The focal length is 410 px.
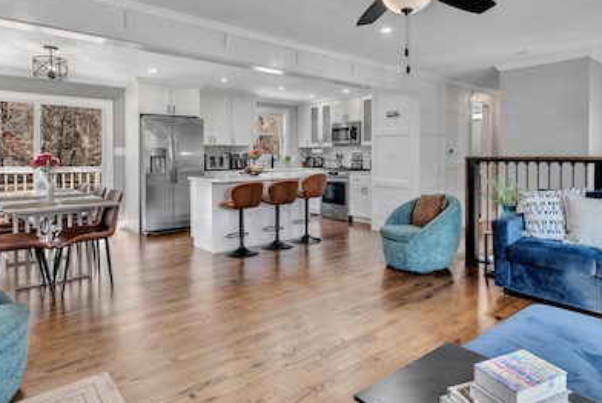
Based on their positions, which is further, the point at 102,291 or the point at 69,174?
the point at 69,174

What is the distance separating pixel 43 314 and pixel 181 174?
3.67m

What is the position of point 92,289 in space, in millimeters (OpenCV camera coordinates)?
(-1881, 780, 3963)

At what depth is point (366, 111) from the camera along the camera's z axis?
7476mm

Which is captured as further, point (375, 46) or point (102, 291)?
point (375, 46)

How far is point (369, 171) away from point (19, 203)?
4.98 m

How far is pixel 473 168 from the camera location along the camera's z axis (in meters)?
4.38

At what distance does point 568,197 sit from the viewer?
339cm

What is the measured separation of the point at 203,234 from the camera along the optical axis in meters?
5.42

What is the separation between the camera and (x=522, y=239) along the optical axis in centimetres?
352

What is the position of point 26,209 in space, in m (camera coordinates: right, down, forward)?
(-2.40, 0.05, 3.78)

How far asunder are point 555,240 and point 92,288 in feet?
13.5

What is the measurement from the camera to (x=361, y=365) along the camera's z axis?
8.25 ft

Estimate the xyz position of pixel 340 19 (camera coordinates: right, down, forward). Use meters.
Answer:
(0.37, -1.72, 3.71)

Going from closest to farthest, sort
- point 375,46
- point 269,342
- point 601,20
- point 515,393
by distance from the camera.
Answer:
point 515,393, point 269,342, point 601,20, point 375,46

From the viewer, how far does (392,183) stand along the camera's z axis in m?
6.52

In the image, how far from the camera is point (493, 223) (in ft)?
11.6

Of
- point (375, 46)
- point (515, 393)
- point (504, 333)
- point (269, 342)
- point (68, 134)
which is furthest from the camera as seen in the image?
point (68, 134)

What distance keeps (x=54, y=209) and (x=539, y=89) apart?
5907 mm

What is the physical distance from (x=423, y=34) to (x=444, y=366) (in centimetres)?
373

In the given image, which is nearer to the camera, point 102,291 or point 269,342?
point 269,342

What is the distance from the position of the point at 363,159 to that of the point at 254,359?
5.79 meters

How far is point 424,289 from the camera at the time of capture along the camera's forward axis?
3.77 meters
